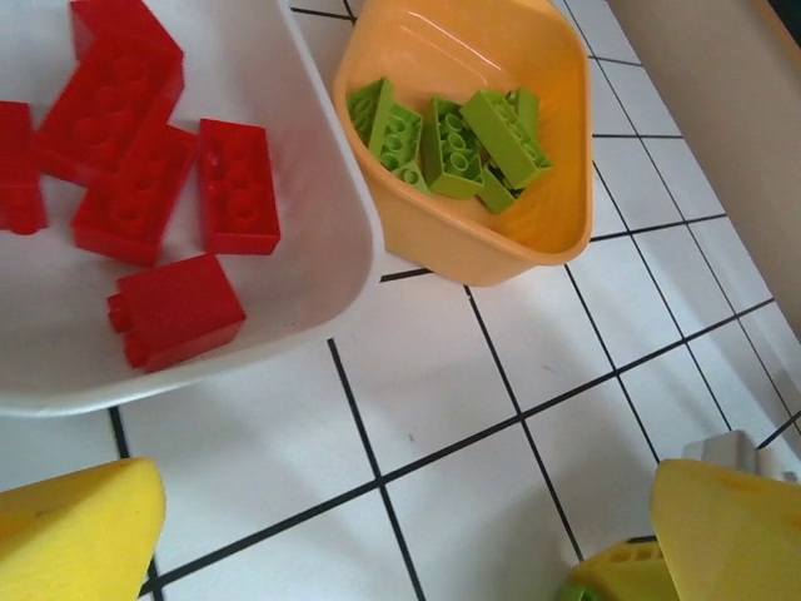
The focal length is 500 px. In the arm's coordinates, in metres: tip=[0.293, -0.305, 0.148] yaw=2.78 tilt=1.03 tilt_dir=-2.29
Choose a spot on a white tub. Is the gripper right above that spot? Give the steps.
White tub: pixel (313, 282)
Going straight down, the gripper lands at: (236, 520)
Offset right in the picture: about 0.017 m
Offset up in the picture: about 0.106 m
Picture right, in the arm's axes = (cos(yaw), sin(yaw)) = (cos(2.78), sin(2.78)) = (-0.935, 0.354)
Picture up, in the arm's axes = (-sin(yaw), cos(yaw)) = (-0.354, -0.935)
Move = offset right * picture right + offset up * picture up = 0.017 * (-0.935, 0.354) + 0.106 * (-0.354, -0.935) = (-0.053, -0.093) m
Target = tip + move = (0.293, -0.305) + (-0.053, -0.093) = (0.240, -0.398) m
Distance to move = sqrt((-0.053)^2 + (-0.093)^2) = 0.107 m
Lined up (within 0.02 m)? 0.107 >= 0.02, so no
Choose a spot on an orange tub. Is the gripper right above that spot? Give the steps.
Orange tub: pixel (501, 257)
Going straight down, the gripper lands at: (236, 520)
Offset right in the picture: about 0.104 m
Offset up in the picture: about 0.126 m
Picture right, in the arm's axes = (cos(yaw), sin(yaw)) = (cos(2.78), sin(2.78)) = (-0.935, 0.354)
Picture up, in the arm's axes = (-sin(yaw), cos(yaw)) = (-0.354, -0.935)
Move = offset right * picture right + offset up * picture up = 0.104 * (-0.935, 0.354) + 0.126 * (-0.354, -0.935) = (-0.142, -0.081) m
Target = tip + move = (0.293, -0.305) + (-0.142, -0.081) = (0.151, -0.386) m
Distance to move = sqrt((-0.142)^2 + (-0.081)^2) = 0.163 m
Lined up (within 0.02 m)? 0.163 >= 0.02, so no
